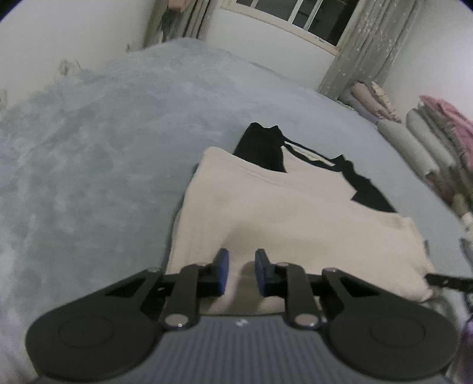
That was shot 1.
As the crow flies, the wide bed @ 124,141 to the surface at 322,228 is 23 cm.
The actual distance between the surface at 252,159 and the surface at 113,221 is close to 18 cm.
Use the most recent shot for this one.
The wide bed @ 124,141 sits 21 cm from the camera.
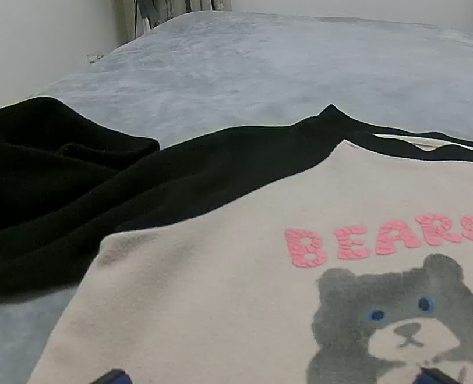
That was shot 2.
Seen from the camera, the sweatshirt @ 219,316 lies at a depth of 17 cm.
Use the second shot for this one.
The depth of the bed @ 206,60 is 70 cm.
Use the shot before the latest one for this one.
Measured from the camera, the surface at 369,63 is 188 cm away.
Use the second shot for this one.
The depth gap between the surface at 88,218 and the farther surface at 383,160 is 6 cm.
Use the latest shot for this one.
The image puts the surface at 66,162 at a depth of 25 cm.
